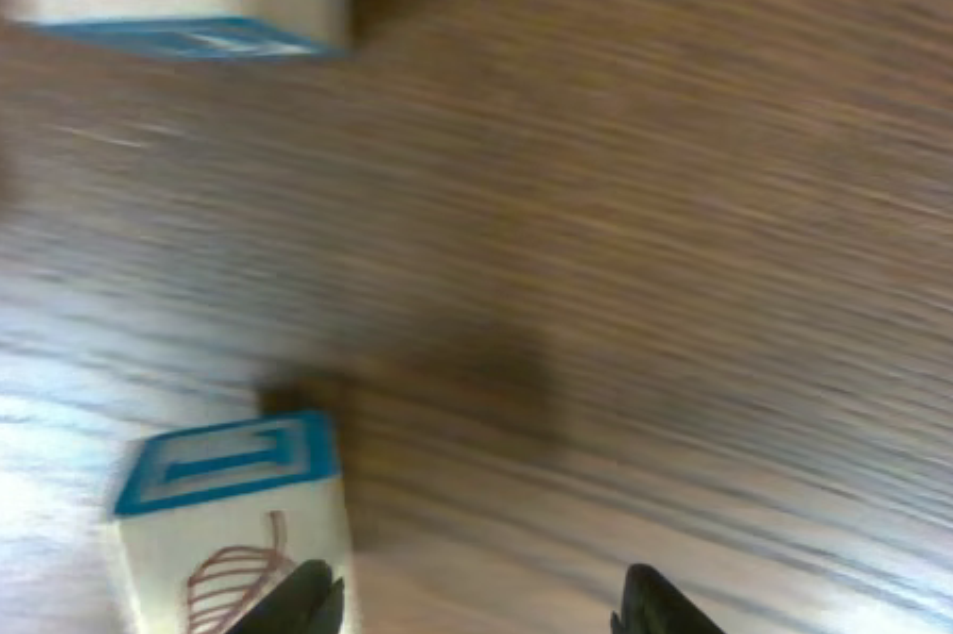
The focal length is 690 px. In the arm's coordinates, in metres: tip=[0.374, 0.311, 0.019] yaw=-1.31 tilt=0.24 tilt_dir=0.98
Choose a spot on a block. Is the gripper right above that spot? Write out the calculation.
Block: pixel (228, 513)
Spot straight below the gripper: (499, 507)
Error right in the image ≈ -0.035 m
Error up in the image ≈ 0.010 m
Image right, in the arm's axes = (cos(yaw), sin(yaw)) = (cos(-1.31), sin(-1.31)) = (0.258, -0.966)
Image up, in the arm's axes = (-sin(yaw), cos(yaw)) = (0.966, 0.258)
Move = error right · image right + error up · image up = -0.035 · (0.258, -0.966) + 0.010 · (0.966, 0.258) = (0.001, 0.036) m
Goal = tip + move = (0.374, 0.311) + (0.001, 0.036) = (0.375, 0.347) m
Distance to move = √(0.001² + 0.036²) = 0.036 m
Lined up (within 0.02 m)? 0.036 ≥ 0.02, so no
